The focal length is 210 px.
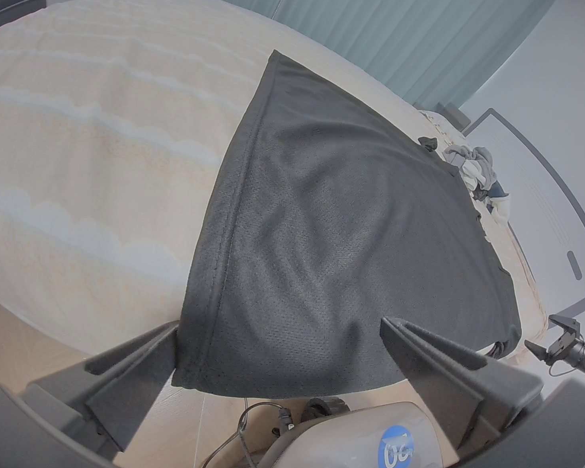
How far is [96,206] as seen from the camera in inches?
2.93

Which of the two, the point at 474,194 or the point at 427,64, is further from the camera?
the point at 427,64

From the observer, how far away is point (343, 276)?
12.7cm

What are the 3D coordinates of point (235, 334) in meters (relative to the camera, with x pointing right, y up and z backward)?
(-0.025, -0.045, -0.085)

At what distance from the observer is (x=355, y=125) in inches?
9.71

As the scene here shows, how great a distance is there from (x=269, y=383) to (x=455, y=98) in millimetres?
2391

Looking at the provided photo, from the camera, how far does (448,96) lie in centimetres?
137.4

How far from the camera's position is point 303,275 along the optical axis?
11.3cm

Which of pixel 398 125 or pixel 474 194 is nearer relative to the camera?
pixel 398 125

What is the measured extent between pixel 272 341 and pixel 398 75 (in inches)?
77.78

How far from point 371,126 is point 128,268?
0.35 meters

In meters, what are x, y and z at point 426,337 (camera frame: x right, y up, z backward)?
(0.052, -0.041, -0.068)

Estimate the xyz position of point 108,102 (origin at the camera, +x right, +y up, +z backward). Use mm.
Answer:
(-133, 93, -98)

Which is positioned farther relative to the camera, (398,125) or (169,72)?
(398,125)

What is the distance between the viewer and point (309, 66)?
37.4 centimetres

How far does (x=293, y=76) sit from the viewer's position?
260 millimetres

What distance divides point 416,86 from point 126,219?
6.898ft

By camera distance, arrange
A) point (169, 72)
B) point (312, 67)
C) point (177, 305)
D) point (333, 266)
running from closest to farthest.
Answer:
1. point (177, 305)
2. point (333, 266)
3. point (169, 72)
4. point (312, 67)

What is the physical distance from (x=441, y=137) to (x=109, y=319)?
4.943 ft

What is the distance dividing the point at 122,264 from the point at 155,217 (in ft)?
0.09

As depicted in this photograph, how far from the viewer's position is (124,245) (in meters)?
0.08

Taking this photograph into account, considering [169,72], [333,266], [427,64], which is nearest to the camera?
[333,266]

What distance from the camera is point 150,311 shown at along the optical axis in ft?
0.24
